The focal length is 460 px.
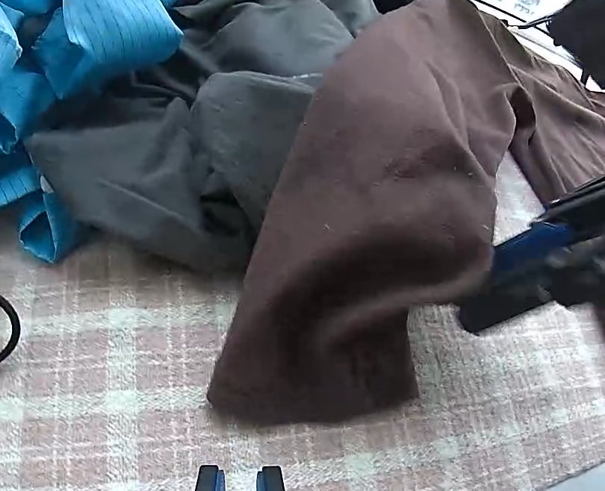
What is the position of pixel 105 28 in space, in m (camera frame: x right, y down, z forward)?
(-0.084, -0.106, 0.184)

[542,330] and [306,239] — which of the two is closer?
[306,239]

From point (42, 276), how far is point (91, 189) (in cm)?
4.4

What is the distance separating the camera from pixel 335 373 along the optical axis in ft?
0.60

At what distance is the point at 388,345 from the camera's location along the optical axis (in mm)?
191

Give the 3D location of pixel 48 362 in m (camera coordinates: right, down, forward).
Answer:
(-0.100, 0.043, 0.159)

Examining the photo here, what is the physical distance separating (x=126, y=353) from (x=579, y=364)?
263 millimetres

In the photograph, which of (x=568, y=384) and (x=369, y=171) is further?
(x=568, y=384)

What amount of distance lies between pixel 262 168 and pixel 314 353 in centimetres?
7.6

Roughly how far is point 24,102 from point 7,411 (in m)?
0.14

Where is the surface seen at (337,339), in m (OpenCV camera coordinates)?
(0.014, 0.036, 0.177)

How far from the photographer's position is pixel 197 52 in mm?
245

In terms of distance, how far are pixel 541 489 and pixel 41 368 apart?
24.2 centimetres

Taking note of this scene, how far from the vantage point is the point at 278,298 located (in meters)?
0.17

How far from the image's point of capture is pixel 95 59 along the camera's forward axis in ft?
0.61

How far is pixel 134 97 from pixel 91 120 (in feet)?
0.10

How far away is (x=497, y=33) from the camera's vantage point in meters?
0.48

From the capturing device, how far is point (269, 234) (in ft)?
0.58

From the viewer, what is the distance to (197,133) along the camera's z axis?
0.19m

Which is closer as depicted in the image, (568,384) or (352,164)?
(352,164)

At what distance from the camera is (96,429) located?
0.15 metres
